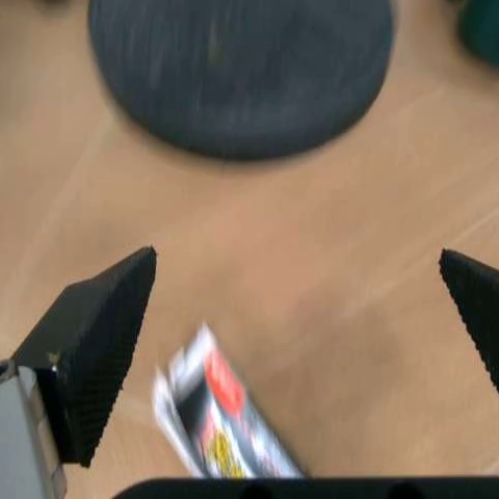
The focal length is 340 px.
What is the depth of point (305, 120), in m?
0.384
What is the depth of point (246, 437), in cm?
27.3
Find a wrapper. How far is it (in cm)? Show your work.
Pixel: (218, 417)
Edge pixels: (176, 451), (252, 402)
Span in pixels = √((252 − 176)² + (451 − 402)²) = 90 px
Physical span ≈ 7.5 cm
Depth = focal length × physical span ÷ span in pixels = 340 × 7.5 ÷ 90 = 28.3 cm
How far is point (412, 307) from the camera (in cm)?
34.6
